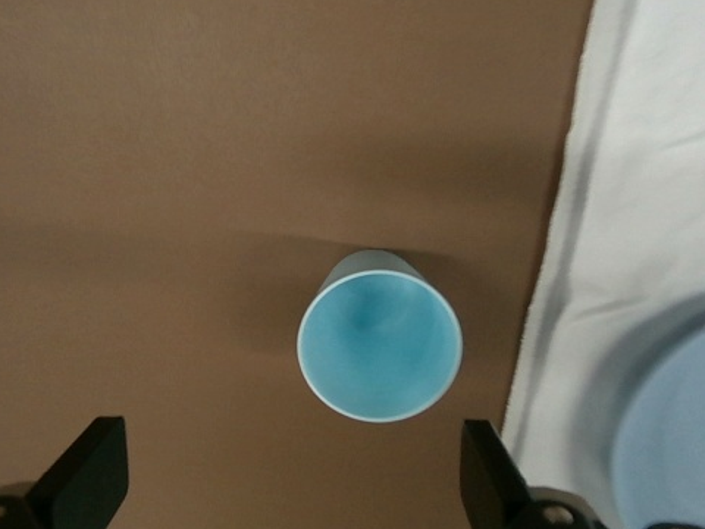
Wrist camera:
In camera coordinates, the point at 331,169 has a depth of thirty-three centimetres.
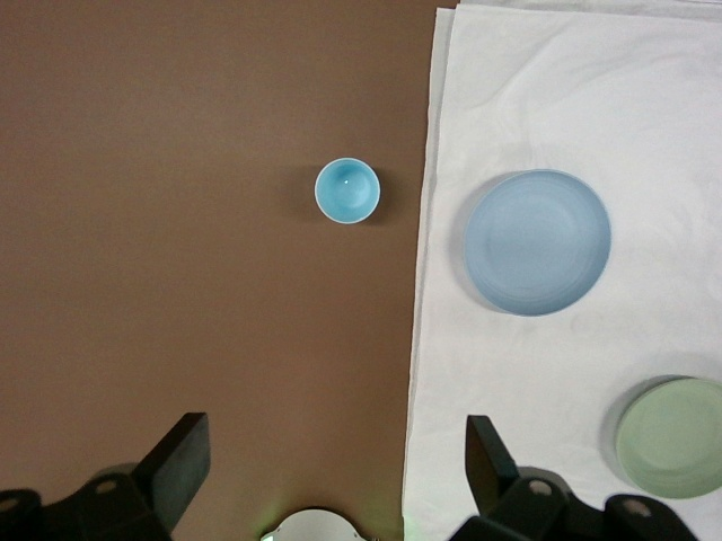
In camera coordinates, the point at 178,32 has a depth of fifty-five centimetres.
